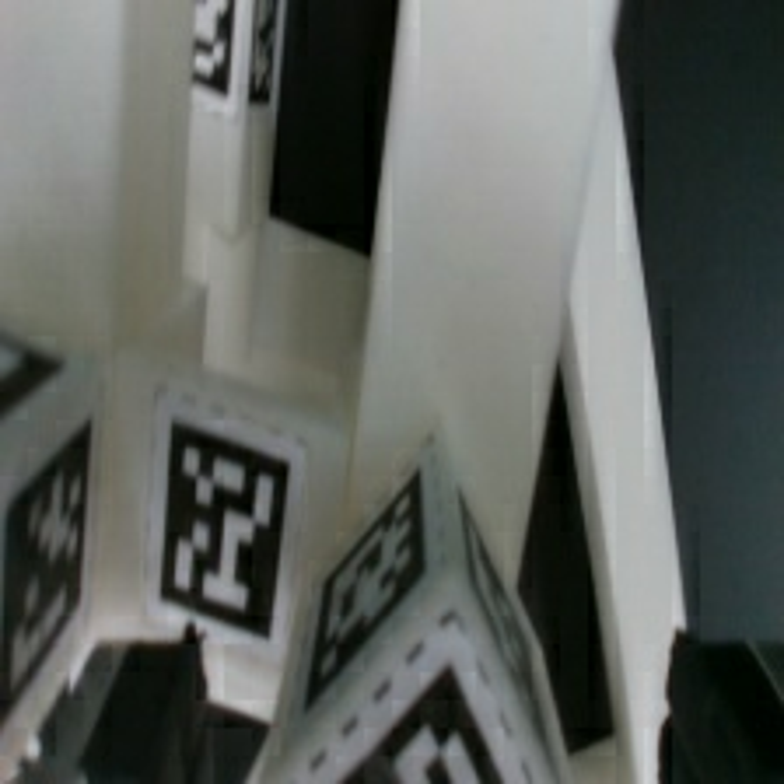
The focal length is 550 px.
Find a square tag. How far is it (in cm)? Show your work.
Location: (225, 491)
Endpoints: (151, 513), (294, 528)
Apparent size = sqrt((294 - 151)^2 + (528 - 513)^2) = 144 px
Real size: about 2.5 cm
Depth = focal length * real size / apparent size = 550 * 2.5 / 144 = 9.5 cm
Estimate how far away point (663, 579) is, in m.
0.17
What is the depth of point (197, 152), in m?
0.16
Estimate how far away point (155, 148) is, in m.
0.10
